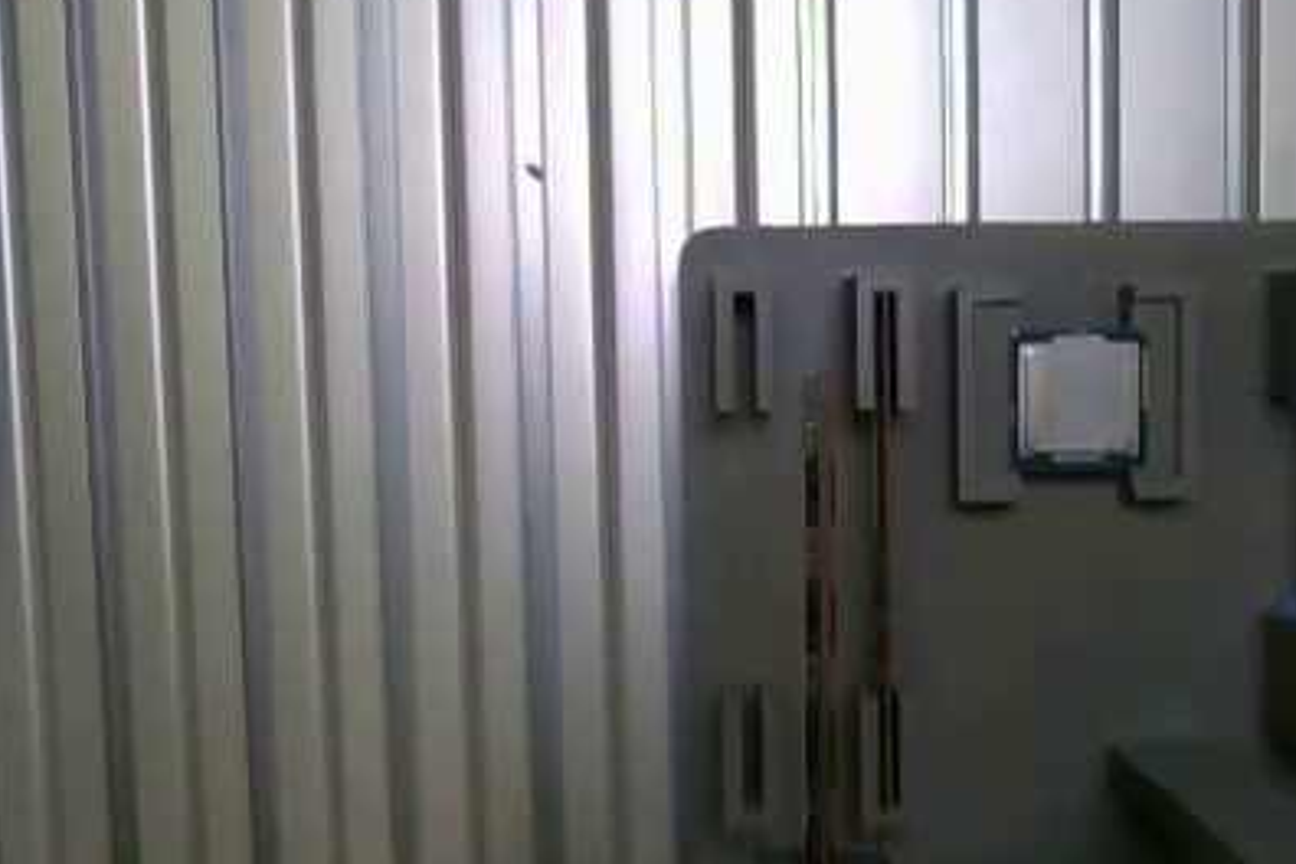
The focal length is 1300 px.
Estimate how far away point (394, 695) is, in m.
0.361
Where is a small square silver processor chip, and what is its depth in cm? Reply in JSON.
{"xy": [1081, 378], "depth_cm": 34.1}
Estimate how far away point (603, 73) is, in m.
0.351
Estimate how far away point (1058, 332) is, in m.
0.341
